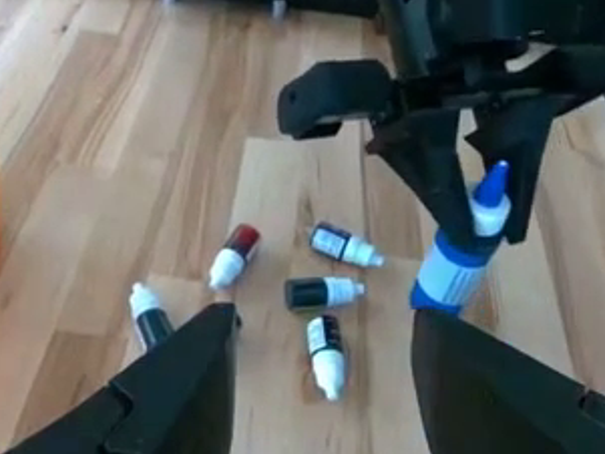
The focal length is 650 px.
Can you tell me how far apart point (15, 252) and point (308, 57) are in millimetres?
316

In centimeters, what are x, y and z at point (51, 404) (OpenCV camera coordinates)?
(-13.4, 9.5, 34.1)

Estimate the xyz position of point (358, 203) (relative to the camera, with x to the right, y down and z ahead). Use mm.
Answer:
(40, -17, 475)

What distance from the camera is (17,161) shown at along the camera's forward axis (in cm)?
45.5

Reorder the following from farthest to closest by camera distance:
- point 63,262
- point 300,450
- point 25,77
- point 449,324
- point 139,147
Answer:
point 25,77
point 139,147
point 63,262
point 300,450
point 449,324

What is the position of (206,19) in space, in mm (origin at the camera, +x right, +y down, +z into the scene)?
(-92, -197, 613)

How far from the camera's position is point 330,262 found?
1.422ft

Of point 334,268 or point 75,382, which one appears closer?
point 75,382

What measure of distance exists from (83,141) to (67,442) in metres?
0.450

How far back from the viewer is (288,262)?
42.9cm

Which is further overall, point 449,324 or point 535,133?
point 535,133

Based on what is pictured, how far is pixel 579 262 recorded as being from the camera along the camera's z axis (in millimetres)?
467

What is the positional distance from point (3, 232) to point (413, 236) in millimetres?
275

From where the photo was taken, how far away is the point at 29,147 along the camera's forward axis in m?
0.466

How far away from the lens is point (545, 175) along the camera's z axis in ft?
1.729

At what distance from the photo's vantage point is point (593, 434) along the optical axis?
0.217ft

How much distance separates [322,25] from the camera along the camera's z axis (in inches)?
25.02

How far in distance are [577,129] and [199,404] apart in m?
0.573

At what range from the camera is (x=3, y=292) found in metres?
0.382

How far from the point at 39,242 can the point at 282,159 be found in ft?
0.608

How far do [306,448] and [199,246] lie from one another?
15.0cm

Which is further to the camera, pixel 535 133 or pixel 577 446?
pixel 535 133

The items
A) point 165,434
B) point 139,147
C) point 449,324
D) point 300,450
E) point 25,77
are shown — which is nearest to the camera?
point 165,434
